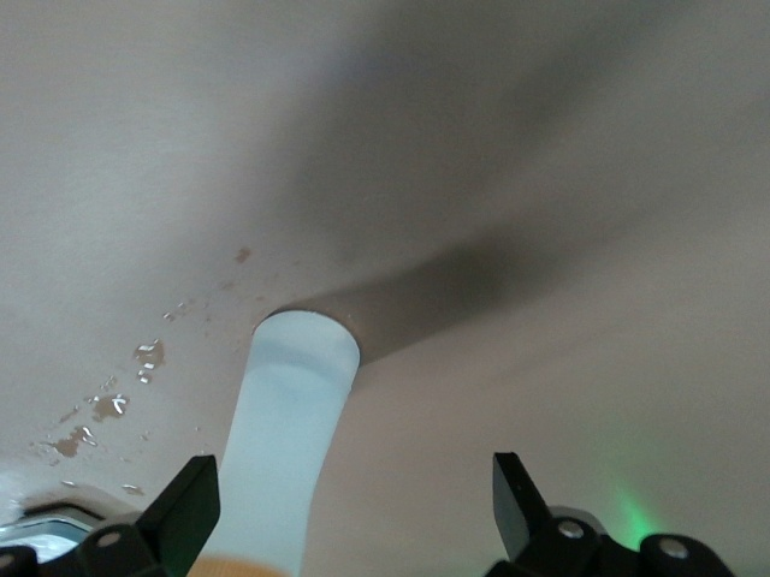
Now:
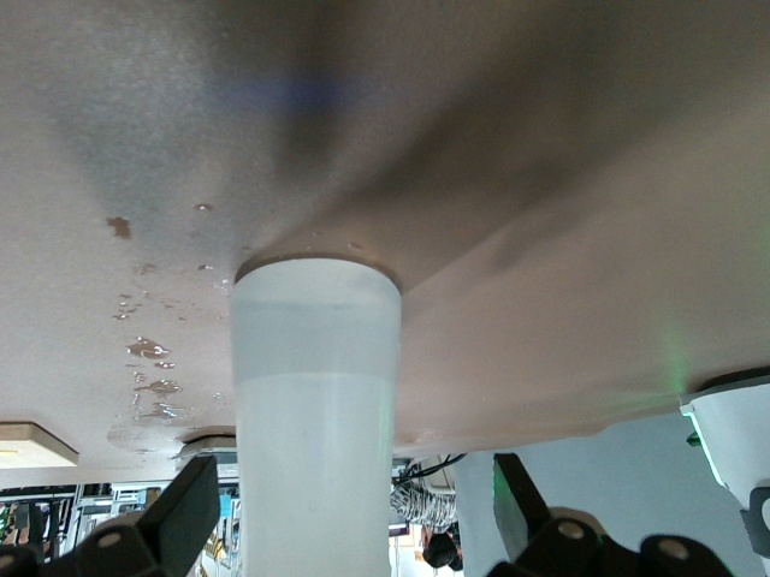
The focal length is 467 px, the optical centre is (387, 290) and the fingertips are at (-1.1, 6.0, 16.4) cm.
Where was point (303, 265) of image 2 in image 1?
[319, 317]
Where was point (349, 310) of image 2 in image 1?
[326, 370]
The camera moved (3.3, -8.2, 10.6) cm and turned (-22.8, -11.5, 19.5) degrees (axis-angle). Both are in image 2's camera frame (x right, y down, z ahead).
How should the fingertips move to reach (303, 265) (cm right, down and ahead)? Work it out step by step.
Match in image 1: (319, 317)
Lens distortion: small
Without the rotation = (319, 317) rotated by (22.8, 11.5, -19.5) degrees = (392, 135)
Disparity in y = 135 − 265 = -130 px
Pixels from centre = 135 − 290 = -155 px
Depth = (focal length × move down − pixels from centre × move ahead) / disparity = (467 × (-8.2) − (-155) × 10.6) / (-130) = (-3829.4 − (-1643)) / (-130) = -2186.4 / (-130) = 16.8 cm
Right of the camera = (x − centre x) × depth / focal length = (303 − 387) × 16.8 / 467 = -3.0 cm
Down from the camera = (y − centre y) × depth / focal length = (265 − 290) × 16.8 / 467 = -0.9 cm
Offset = (right, down, depth) − fingertips = (-3.0, -0.9, 16.8) − (-1.1, 6.0, 16.4) = (-1.9, -6.9, 0.4) cm
Between the fingers? no
